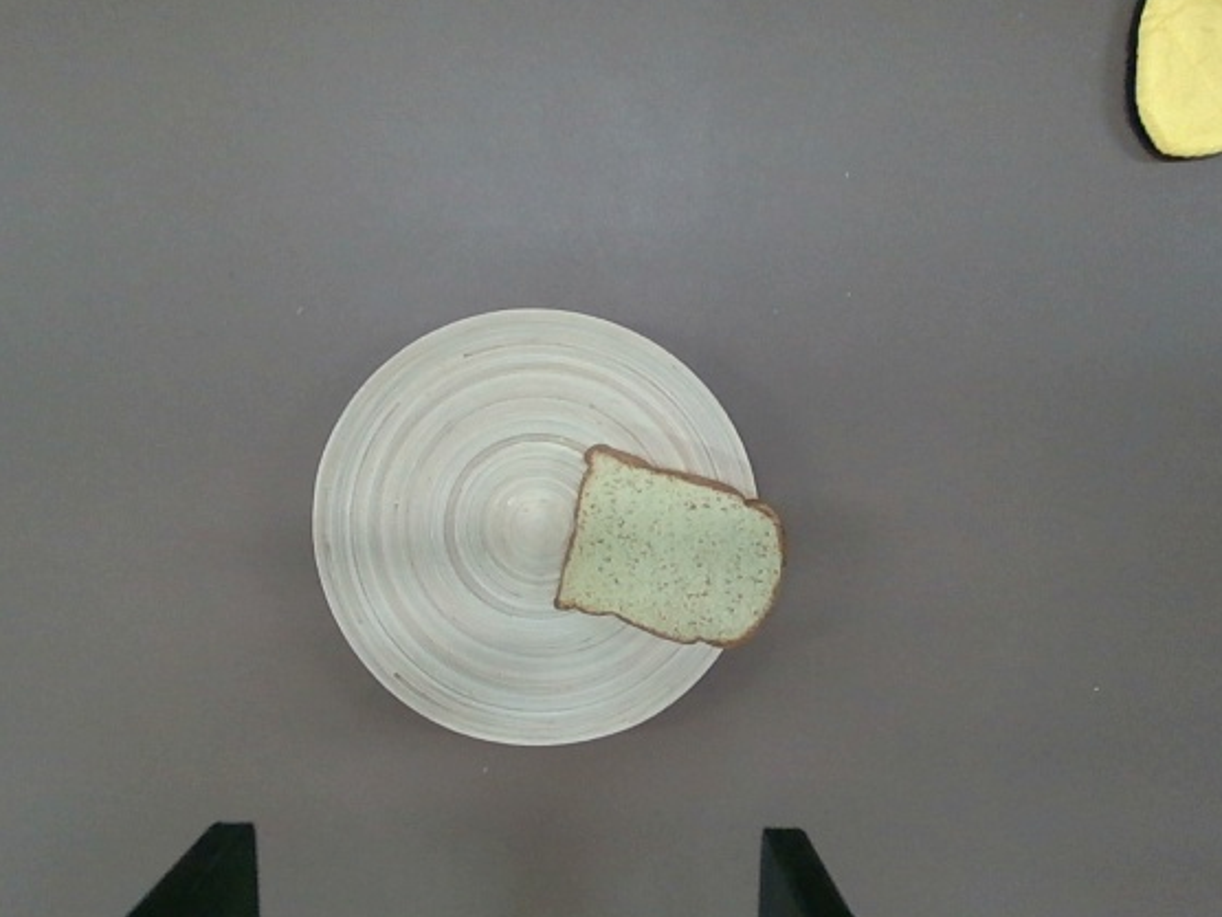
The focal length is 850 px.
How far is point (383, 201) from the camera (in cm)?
55.6
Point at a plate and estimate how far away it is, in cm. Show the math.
Position in the image: (451, 473)
Edge pixels: (479, 737), (574, 315)
Size in pixels = √((574 − 479)² + (737 − 315)²) = 433 px
Physical size ≈ 29.8 cm
Depth = focal length × physical size / size in pixels = 850 × 29.8 / 433 = 58.5 cm
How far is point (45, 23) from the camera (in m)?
0.535
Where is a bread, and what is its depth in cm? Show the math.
Position in the image: (675, 555)
Edge pixels: (575, 525), (778, 582)
Size in pixels = √((778 − 575)² + (582 − 525)²) = 211 px
Physical size ≈ 13.8 cm
Depth = focal length × physical size / size in pixels = 850 × 13.8 / 211 = 55.6 cm
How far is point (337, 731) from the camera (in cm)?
64.5
